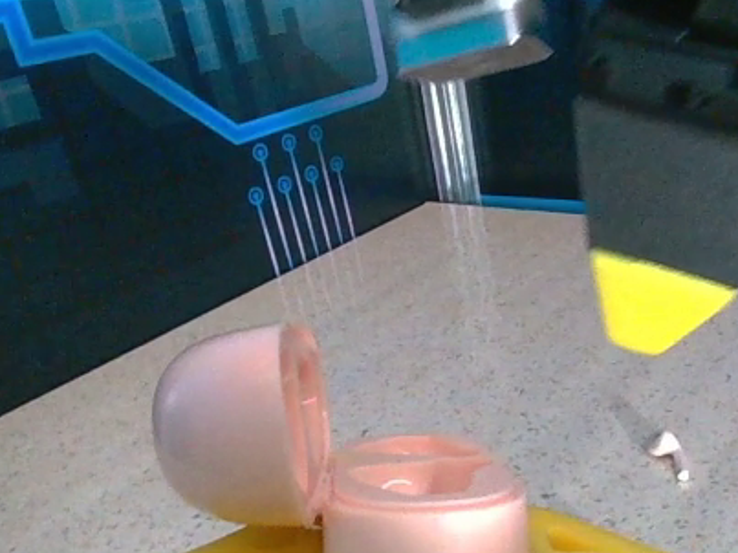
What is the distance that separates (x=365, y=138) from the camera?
31.86 inches

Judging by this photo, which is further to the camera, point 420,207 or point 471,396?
point 420,207

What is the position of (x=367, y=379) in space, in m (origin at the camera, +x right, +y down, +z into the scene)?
(-0.001, 0.073, 0.505)

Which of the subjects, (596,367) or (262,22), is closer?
(596,367)

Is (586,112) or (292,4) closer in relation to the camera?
(586,112)

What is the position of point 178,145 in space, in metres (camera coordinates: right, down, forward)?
(-0.170, -0.118, 0.655)

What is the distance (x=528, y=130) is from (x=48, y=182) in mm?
507

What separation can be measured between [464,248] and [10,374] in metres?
0.41

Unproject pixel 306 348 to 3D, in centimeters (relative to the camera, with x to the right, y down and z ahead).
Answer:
(-0.7, 0.8, 8.3)

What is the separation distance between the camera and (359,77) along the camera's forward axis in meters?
0.79

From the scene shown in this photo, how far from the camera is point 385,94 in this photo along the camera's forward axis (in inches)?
32.33

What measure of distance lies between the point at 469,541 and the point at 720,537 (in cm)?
30.3

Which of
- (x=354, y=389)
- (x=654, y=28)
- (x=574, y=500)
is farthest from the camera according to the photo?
(x=354, y=389)

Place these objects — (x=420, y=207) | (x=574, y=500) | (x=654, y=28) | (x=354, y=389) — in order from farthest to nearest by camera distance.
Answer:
(x=420, y=207)
(x=354, y=389)
(x=574, y=500)
(x=654, y=28)

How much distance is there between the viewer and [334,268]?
0.73 metres

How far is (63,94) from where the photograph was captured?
1.913ft

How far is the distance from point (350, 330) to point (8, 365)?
26.9cm

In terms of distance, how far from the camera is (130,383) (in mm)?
576

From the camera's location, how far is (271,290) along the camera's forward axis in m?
0.71

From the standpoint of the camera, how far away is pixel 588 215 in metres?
0.17

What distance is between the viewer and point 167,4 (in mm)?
634

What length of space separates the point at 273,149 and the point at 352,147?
106 millimetres

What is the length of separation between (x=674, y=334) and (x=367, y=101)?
0.67 metres
